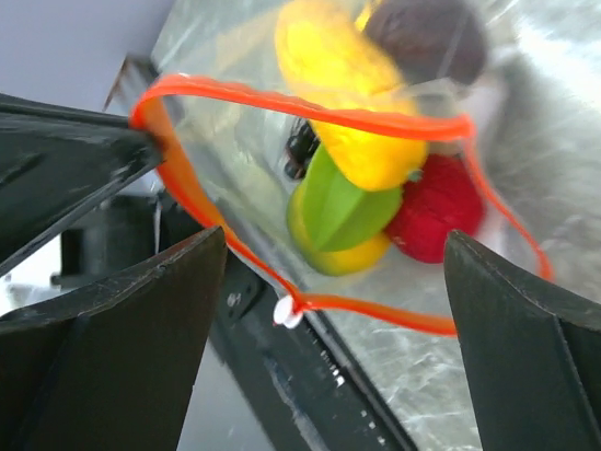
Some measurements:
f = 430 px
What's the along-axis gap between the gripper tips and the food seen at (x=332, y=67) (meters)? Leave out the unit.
0.088
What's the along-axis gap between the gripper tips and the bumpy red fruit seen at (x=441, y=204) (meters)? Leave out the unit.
0.067
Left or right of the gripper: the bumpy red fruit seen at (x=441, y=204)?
right
